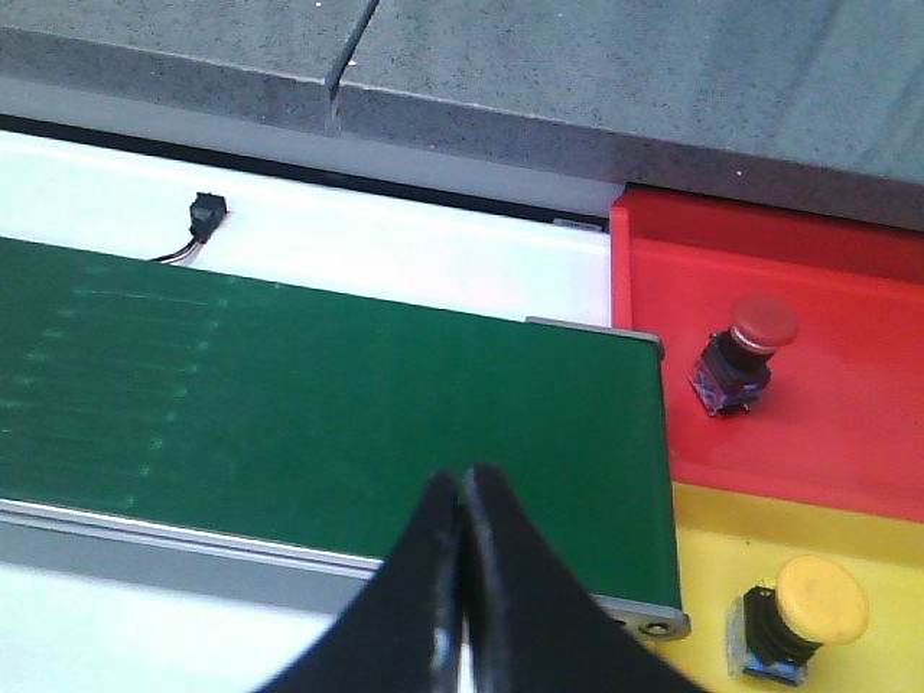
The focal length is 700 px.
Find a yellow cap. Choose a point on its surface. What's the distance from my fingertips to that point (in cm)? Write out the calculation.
Where the fingertips would meet: pixel (470, 523), depth ≈ 11.7 cm
Yellow cap: pixel (823, 605), depth ≈ 29.1 cm
Ahead = object depth - fingertip depth = 29.1 - 11.7 = 17.4 cm
Right of the fingertips ≈ 14.5 cm
Down from the fingertips ≈ 8.0 cm
Total distance = sqrt(ahead^2 + right^2 + down^2) = sqrt(17.4^2 + 14.5^2 + 8.0^2) = 24.0 cm
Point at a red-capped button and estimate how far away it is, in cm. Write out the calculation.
Location: (765, 321)
Opposite edges: (734, 321), (797, 321)
Apparent size = 797 - 734 = 63 px
Actual size ≈ 3.4 cm
Depth = focal length * actual size / apparent size = 700 * 3.4 / 63 = 37.8 cm
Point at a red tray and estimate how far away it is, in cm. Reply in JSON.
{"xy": [832, 439], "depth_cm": 43.4}
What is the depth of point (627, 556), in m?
0.302
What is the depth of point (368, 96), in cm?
48.6
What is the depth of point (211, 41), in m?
0.503
